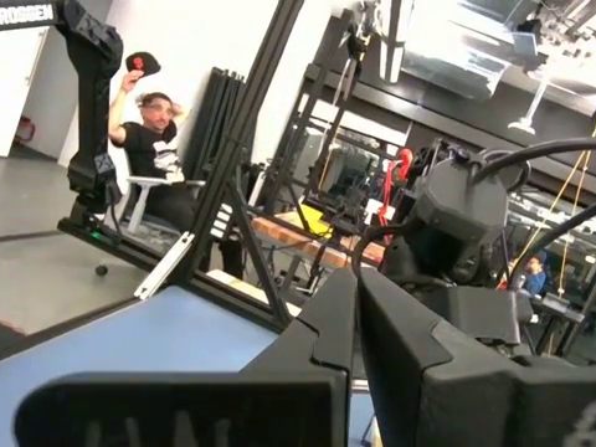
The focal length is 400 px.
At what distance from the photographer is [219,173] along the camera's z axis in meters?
0.818

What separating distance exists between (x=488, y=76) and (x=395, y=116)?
0.875 meters

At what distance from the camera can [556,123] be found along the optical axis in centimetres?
365.9

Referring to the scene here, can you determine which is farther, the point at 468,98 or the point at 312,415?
the point at 468,98

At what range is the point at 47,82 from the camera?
4.077 metres

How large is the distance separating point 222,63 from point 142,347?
3747 mm

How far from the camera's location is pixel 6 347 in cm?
46.2

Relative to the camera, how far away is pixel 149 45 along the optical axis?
3949mm

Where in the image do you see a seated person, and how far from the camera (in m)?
(153, 130), 2.979 m

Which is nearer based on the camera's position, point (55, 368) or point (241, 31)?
point (55, 368)

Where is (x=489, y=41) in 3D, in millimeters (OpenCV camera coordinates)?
(1522, -1442, 3257)

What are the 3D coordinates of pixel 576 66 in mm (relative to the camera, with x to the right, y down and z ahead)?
(2220, -1252, 3218)

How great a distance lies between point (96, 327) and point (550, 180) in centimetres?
371.8

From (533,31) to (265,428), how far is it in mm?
3675

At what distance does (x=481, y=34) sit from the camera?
3239mm

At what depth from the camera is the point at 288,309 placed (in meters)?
0.801

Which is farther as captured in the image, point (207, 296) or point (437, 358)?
point (207, 296)

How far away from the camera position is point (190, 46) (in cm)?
391.3
